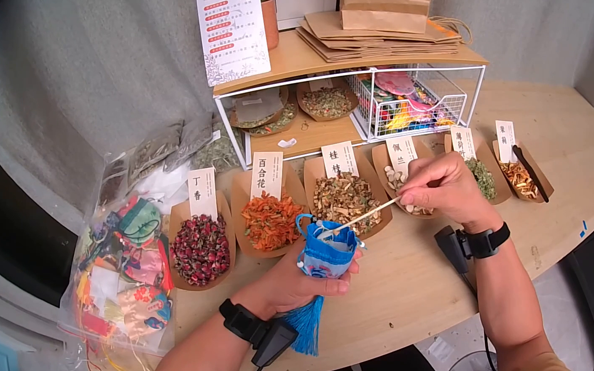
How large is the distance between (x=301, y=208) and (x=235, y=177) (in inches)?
5.24

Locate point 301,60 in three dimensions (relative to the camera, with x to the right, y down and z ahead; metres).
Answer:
(0.002, -0.205, 0.390)

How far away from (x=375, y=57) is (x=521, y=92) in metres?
0.712

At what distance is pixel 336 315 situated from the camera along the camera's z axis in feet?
1.066

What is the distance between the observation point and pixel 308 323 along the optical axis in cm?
31.8

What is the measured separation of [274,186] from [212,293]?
209mm

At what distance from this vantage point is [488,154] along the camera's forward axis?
0.425 meters

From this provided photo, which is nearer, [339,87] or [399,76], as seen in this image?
[399,76]

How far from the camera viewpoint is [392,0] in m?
0.333

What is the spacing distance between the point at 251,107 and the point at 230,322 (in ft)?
1.292

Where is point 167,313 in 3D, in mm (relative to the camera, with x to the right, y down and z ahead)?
(-215, 194, 337)

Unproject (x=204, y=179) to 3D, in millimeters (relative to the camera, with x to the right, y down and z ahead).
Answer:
(-167, -14, 445)

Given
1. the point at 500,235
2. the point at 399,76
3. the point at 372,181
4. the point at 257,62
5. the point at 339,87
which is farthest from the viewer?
the point at 339,87

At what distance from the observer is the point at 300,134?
51.0cm

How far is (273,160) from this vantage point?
0.460 metres

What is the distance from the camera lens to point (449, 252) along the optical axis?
303 mm

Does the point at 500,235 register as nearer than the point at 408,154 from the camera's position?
Yes

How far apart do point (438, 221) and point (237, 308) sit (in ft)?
1.116

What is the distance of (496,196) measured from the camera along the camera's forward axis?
379 mm

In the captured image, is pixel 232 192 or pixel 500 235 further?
pixel 232 192

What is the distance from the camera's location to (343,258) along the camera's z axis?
272mm

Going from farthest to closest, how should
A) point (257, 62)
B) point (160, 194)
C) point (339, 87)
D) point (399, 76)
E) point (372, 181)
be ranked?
point (339, 87)
point (399, 76)
point (160, 194)
point (372, 181)
point (257, 62)

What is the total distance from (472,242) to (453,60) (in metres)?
0.335
